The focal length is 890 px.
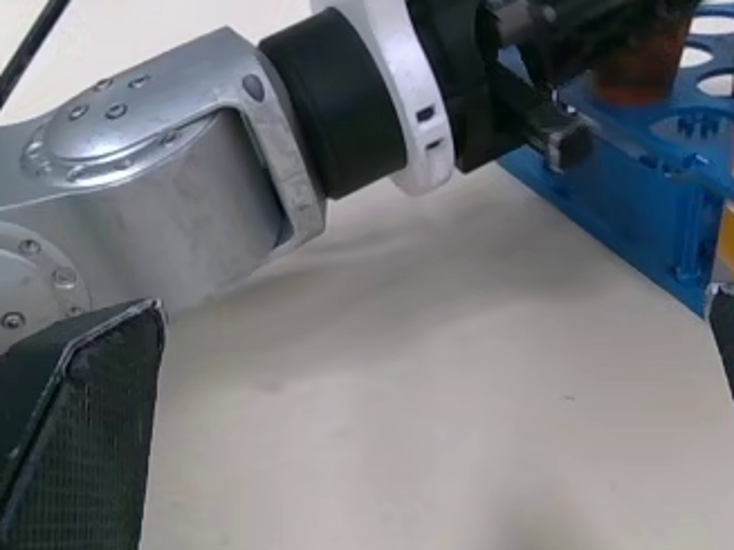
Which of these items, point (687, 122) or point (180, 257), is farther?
point (687, 122)

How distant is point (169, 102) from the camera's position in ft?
0.675

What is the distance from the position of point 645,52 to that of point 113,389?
0.217m

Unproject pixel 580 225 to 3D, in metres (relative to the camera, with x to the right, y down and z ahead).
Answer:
(0.072, -0.016, 0.299)

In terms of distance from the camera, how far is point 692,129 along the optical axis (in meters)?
0.260

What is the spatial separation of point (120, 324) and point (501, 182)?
256mm

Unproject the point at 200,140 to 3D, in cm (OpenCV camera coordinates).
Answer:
(-3.8, -3.0, 20.3)

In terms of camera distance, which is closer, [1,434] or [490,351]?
[1,434]

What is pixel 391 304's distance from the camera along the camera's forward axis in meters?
0.274

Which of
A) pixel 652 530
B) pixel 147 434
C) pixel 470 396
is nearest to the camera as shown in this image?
pixel 147 434

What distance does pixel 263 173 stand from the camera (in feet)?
0.727

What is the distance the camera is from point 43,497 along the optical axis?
0.068 m

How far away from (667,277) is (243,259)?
0.124 metres

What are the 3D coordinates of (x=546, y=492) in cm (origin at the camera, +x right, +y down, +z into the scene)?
(4.2, 5.1, 20.4)

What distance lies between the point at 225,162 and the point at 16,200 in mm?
47

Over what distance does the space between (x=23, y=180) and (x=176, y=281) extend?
0.041 m

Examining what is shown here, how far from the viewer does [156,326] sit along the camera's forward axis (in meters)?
0.105

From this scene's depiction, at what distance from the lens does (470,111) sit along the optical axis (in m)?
0.232

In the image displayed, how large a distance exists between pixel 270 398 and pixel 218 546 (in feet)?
0.163

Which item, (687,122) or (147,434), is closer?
(147,434)

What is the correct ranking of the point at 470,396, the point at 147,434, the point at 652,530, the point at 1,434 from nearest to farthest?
1. the point at 1,434
2. the point at 147,434
3. the point at 652,530
4. the point at 470,396

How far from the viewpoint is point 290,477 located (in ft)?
0.708

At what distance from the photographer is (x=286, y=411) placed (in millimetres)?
235
